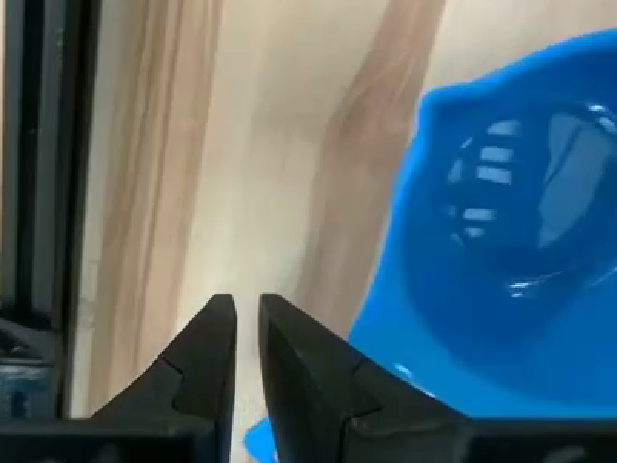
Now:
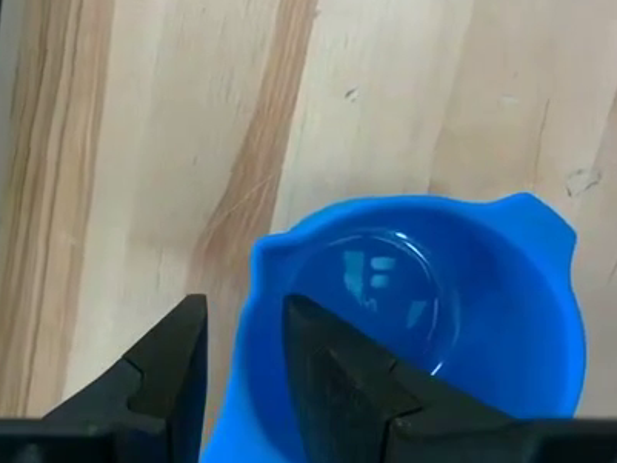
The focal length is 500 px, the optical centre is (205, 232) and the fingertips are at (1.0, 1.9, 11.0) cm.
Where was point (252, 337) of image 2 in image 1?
[409, 208]
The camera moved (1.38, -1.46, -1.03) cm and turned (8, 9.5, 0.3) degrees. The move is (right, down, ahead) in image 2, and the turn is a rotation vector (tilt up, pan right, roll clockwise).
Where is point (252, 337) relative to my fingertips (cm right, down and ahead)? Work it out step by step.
Match in image 1: (409, 208)
Lens distortion: small
With the camera's turn undone = (409, 208) rotated by (-8, -9.5, -0.3) degrees = (318, 277)
Parallax in x = 318 - 252 = 66 px
Pixels from centre = 318 - 205 = 113 px
Depth = (focal length × move right - pixels from centre × move ahead) / parallax = (500 × 1.38 - 113 × (-1.03)) / 66 = (690 - (-116.39)) / 66 = 806.39 / 66 = 12.2 cm
Right of the camera = (x - centre x) × depth / focal length = (252 - 205) × 12.2 / 500 = 1.1 cm
Down from the camera = (y - centre y) × depth / focal length = (337 - 232) × 12.2 / 500 = 2.6 cm
Offset = (right, down, depth) - fingertips = (1.1, 2.6, 12.2) - (1.0, 1.9, 11.0) = (0.1, 0.7, 1.2) cm
Between the fingers? maybe
